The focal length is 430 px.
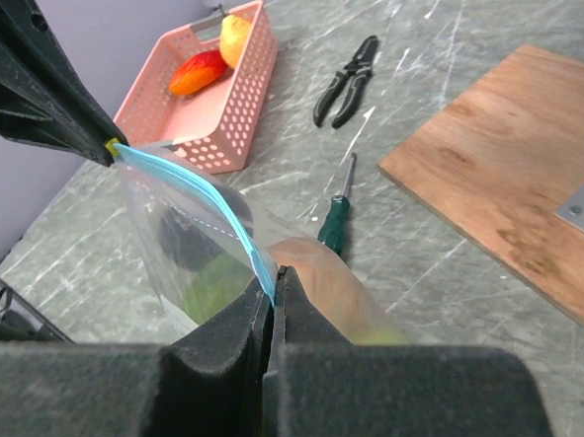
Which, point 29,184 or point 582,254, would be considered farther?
point 29,184

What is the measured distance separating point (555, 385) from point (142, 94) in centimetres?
66.0

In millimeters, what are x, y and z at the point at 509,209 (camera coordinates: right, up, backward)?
(193, 8, -378)

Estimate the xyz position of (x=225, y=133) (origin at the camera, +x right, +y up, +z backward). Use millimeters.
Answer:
(-83, 106, -537)

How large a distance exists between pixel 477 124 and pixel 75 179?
0.67 metres

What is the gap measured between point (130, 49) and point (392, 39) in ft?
1.79

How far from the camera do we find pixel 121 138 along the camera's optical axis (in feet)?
0.83

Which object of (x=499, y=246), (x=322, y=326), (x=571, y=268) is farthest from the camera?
(x=499, y=246)

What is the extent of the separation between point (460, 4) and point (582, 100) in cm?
25.9

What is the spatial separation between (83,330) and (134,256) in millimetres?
110

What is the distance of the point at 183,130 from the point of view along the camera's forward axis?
69.6 cm

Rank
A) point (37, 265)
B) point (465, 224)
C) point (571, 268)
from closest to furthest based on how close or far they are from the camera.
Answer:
point (571, 268), point (465, 224), point (37, 265)

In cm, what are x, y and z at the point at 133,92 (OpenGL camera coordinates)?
(-24.9, 19.9, -67.5)

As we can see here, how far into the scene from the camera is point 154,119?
70.4 cm

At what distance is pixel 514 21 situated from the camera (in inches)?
20.76

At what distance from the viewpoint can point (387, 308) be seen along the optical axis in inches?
15.25

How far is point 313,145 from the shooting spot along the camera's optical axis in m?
0.55

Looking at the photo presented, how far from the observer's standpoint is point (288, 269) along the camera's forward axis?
0.14 meters

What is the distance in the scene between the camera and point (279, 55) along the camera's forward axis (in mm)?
710

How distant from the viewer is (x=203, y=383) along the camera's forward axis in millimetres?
44

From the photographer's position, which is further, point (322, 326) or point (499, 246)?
point (499, 246)

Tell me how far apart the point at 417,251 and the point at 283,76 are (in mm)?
388
